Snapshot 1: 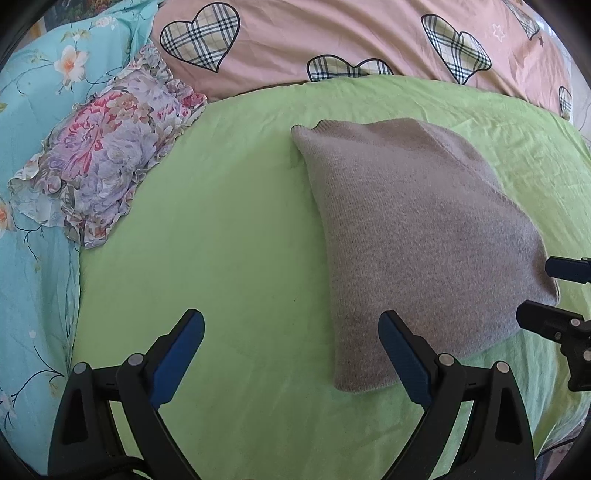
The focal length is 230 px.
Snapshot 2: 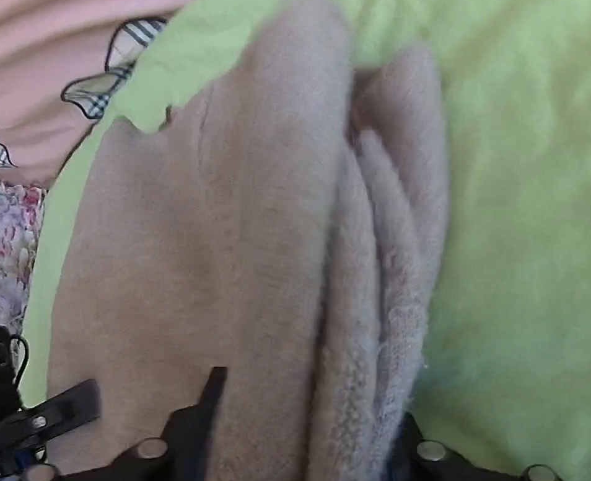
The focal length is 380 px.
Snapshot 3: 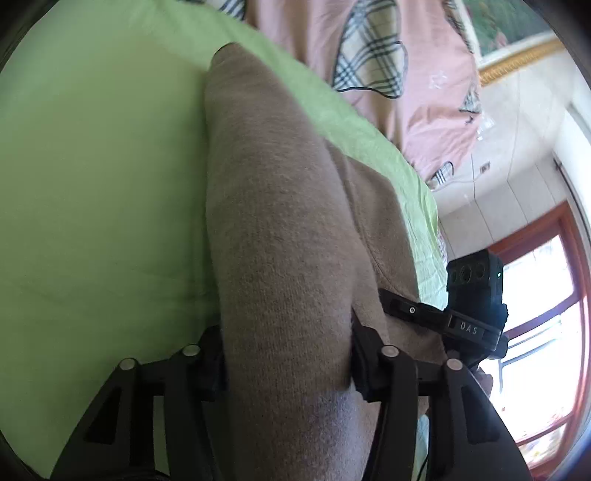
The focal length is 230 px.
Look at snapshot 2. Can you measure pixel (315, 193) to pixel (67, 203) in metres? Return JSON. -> {"answer_m": 0.475}
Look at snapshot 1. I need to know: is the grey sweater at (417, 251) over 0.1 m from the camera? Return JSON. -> {"answer": true}
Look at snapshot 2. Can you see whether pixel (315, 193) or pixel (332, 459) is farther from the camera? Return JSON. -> {"answer": "pixel (315, 193)"}
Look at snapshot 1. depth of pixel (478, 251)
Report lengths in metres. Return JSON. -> {"answer_m": 0.137}
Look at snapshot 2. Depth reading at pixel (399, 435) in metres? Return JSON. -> {"answer_m": 0.078}
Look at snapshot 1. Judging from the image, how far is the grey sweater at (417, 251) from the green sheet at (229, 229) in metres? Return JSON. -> {"answer_m": 0.195}
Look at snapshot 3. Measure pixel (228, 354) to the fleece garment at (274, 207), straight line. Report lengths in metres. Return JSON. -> {"answer_m": 0.060}
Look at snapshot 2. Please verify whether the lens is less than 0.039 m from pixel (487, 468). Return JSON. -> {"answer": false}
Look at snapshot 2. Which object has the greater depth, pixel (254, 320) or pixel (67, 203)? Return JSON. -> {"answer": "pixel (67, 203)"}
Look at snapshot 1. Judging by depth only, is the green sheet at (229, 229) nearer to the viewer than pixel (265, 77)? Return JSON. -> {"answer": true}
